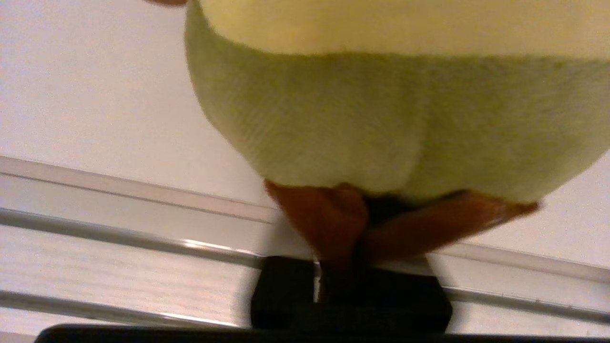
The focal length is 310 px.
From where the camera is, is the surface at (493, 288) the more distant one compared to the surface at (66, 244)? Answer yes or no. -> Yes.
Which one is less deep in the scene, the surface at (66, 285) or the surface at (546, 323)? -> The surface at (66, 285).
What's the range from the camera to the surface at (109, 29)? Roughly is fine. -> 16 centimeters.
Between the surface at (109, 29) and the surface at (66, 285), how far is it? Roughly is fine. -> 14 centimeters.
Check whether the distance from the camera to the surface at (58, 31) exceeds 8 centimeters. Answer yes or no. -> Yes.
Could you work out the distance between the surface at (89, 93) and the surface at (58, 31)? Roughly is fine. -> 4 centimeters.
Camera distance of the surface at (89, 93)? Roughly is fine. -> 16 centimeters.
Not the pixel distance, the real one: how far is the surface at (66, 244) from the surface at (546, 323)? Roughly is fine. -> 28 centimeters.
